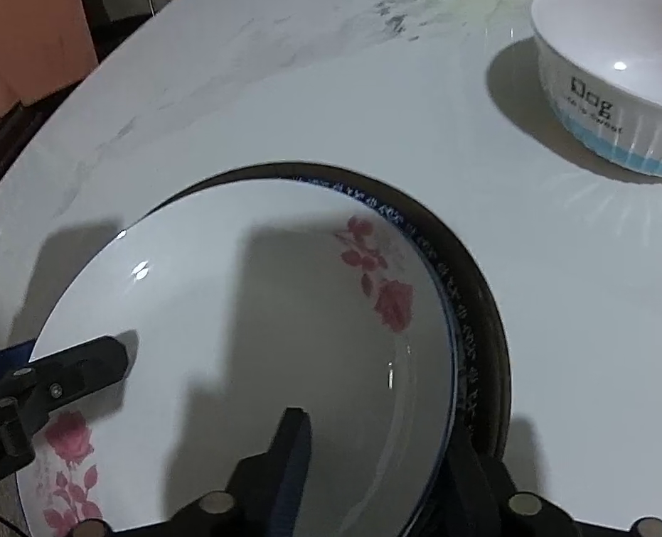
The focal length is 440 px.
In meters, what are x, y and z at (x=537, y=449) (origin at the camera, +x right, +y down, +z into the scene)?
(0.071, 0.062, 0.129)

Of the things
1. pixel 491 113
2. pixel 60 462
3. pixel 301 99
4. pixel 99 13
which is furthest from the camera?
pixel 99 13

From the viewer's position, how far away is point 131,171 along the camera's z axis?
28.4 centimetres

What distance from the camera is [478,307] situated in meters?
0.134

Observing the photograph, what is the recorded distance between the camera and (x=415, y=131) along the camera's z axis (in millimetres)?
216

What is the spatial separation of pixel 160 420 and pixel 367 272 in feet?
0.343

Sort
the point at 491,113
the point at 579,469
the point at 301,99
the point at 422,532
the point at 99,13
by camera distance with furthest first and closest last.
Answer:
the point at 99,13, the point at 301,99, the point at 491,113, the point at 579,469, the point at 422,532

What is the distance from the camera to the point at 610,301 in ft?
0.474

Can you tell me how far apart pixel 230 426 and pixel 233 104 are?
0.214 meters

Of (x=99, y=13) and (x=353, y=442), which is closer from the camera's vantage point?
(x=353, y=442)

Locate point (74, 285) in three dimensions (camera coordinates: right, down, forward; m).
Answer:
(-0.116, 0.005, 0.173)

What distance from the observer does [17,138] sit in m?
1.591

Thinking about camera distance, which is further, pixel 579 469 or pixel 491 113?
pixel 491 113

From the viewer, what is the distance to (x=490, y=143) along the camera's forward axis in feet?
0.650

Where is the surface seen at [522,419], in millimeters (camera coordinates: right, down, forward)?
(67, 53, 136)

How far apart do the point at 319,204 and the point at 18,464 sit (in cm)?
13.2

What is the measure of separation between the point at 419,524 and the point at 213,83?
316 millimetres

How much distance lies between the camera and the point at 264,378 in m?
0.163

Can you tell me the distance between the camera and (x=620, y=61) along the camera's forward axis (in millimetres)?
180

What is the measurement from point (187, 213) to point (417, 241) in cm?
9.8

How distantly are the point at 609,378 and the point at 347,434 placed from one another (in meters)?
0.098

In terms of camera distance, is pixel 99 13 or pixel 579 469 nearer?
pixel 579 469

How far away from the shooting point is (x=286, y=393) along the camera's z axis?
157 mm
